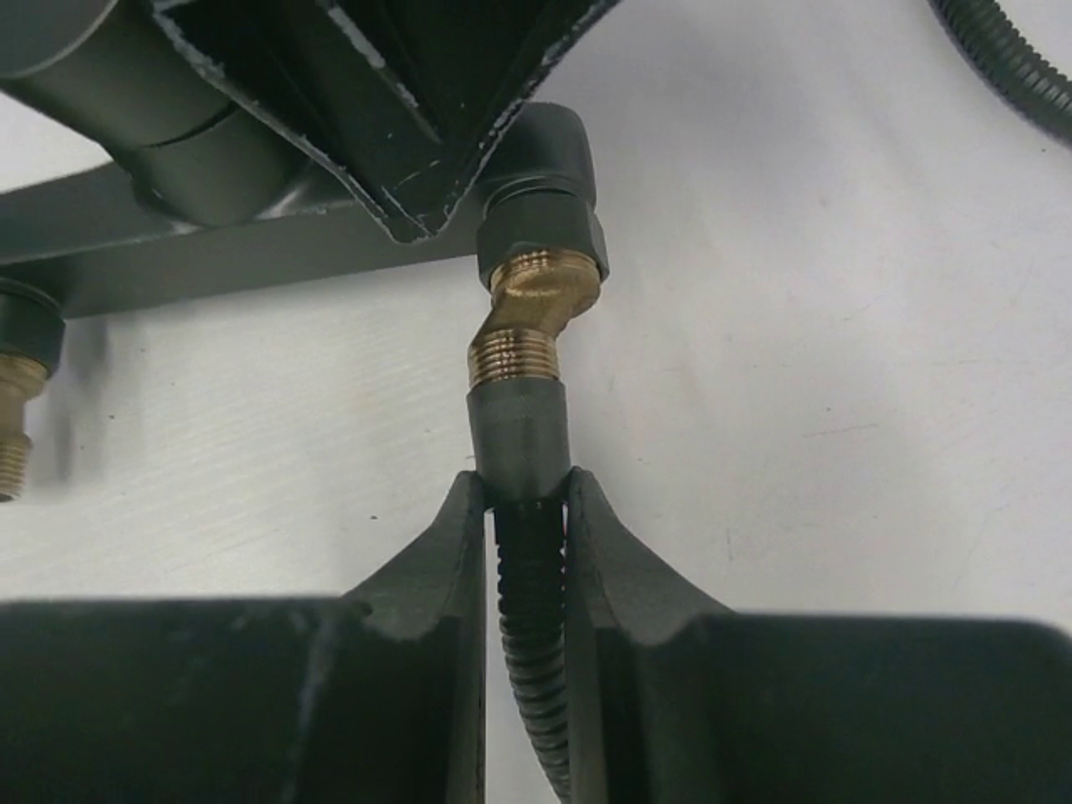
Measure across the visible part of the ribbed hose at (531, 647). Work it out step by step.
Physical size ≈ 5.0 cm
Edges: (529, 502), (534, 748)
Apparent size = √((534 − 529)² + (748 − 502)²) = 246 px
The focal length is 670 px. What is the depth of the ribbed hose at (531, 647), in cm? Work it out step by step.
Depth = focal length × physical size / apparent size = 670 × 5.0 / 246 = 13.6 cm
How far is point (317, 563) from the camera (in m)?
0.19
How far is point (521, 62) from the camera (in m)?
0.11
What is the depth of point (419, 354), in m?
0.21
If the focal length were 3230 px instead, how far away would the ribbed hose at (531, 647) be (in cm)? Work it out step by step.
Depth = focal length × physical size / apparent size = 3230 × 5.0 / 246 = 65.7 cm
